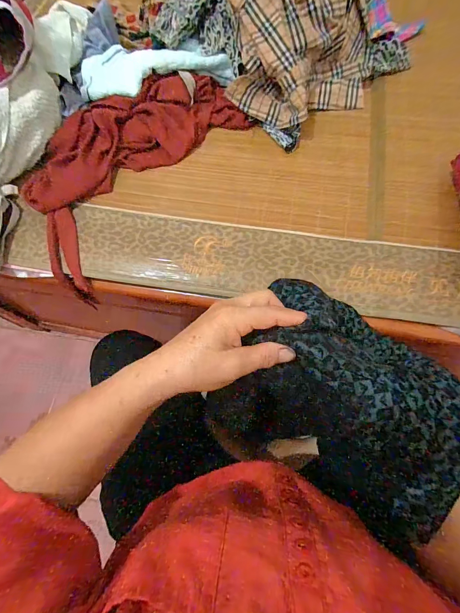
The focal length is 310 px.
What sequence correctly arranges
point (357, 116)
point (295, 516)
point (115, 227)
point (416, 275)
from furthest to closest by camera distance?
point (357, 116)
point (115, 227)
point (416, 275)
point (295, 516)

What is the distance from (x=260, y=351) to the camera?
265 millimetres

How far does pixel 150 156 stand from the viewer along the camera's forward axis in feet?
1.91

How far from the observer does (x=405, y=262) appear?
513mm

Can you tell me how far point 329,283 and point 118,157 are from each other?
443mm

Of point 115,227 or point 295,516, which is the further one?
point 115,227

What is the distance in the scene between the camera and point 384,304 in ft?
1.61

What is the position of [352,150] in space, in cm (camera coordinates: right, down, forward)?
(23.5, -29.9, 59.5)

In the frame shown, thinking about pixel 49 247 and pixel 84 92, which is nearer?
pixel 49 247

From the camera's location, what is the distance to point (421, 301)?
491 millimetres

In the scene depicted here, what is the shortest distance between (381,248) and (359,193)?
10.6 cm

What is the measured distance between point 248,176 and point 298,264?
202 mm

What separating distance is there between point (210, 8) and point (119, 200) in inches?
15.69

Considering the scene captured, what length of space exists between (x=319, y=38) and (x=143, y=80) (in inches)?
12.87

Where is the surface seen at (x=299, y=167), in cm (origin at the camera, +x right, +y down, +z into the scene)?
(12.8, -25.7, 57.1)

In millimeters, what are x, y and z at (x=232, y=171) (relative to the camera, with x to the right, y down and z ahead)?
(4, -256, 585)

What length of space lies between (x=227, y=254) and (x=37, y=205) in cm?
34.0

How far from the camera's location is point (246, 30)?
539mm

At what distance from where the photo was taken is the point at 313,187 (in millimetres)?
555

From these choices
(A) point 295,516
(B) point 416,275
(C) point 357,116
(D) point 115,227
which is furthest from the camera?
(C) point 357,116

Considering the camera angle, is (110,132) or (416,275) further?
(110,132)

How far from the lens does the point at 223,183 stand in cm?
58.1

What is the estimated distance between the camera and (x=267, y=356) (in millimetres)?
267
